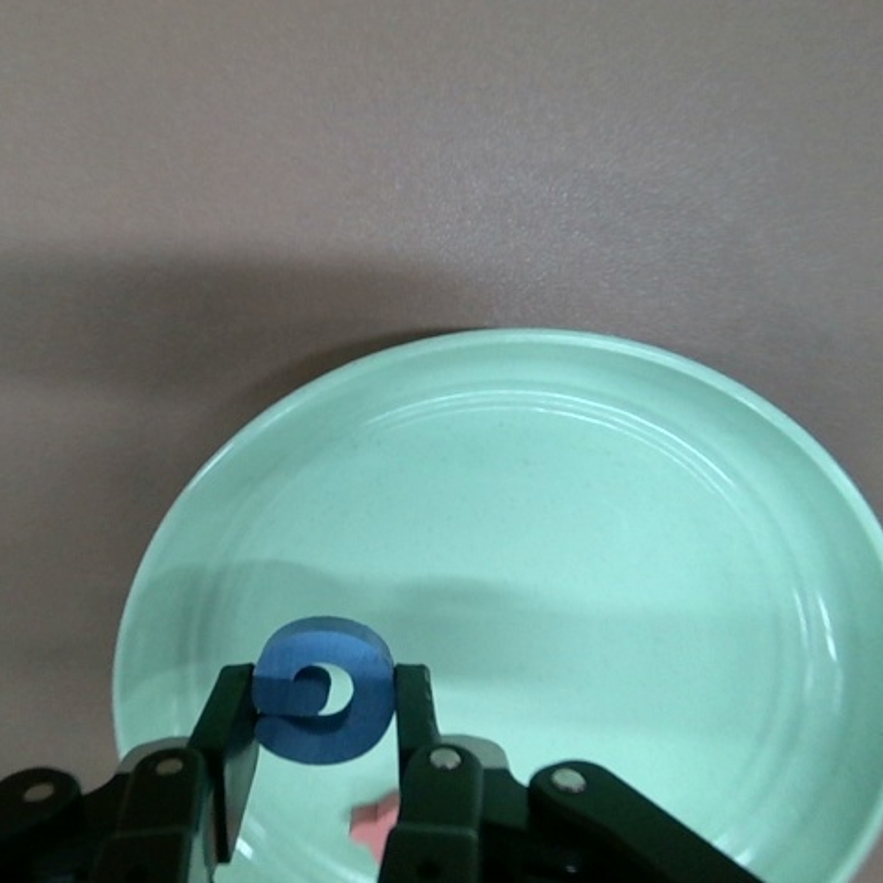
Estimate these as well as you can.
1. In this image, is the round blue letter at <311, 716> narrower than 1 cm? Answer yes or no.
No.
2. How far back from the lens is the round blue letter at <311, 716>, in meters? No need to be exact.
Approx. 0.15 m.
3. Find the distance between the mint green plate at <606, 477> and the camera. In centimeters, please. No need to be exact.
Approx. 18 cm.
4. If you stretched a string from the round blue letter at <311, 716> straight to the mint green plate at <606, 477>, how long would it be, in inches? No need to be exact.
Approx. 4 in.
